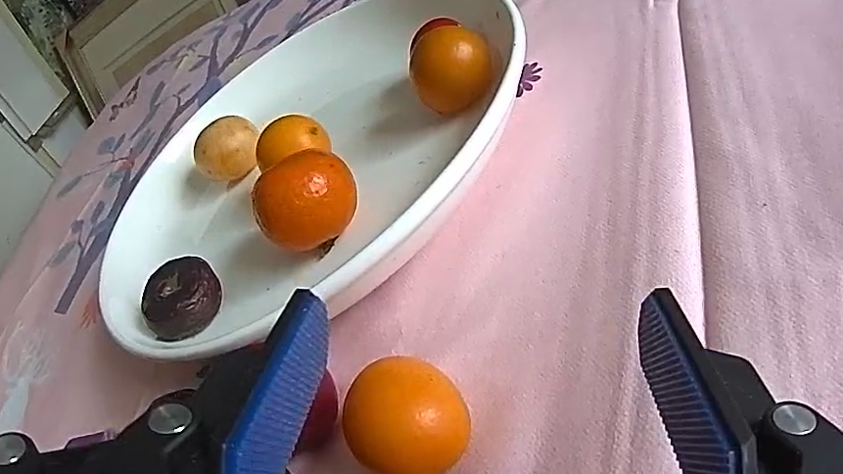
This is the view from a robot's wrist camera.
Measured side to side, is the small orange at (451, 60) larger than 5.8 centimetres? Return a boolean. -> false
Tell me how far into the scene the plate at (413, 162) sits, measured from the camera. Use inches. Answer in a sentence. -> From the viewpoint of this photo, the plate at (413, 162) is 10.5 inches away.
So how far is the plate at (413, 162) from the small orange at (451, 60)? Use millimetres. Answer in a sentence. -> Taking depth into account, the plate at (413, 162) and the small orange at (451, 60) are 48 millimetres apart.
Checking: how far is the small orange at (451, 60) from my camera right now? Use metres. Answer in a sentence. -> From the lens, the small orange at (451, 60) is about 0.258 metres away.
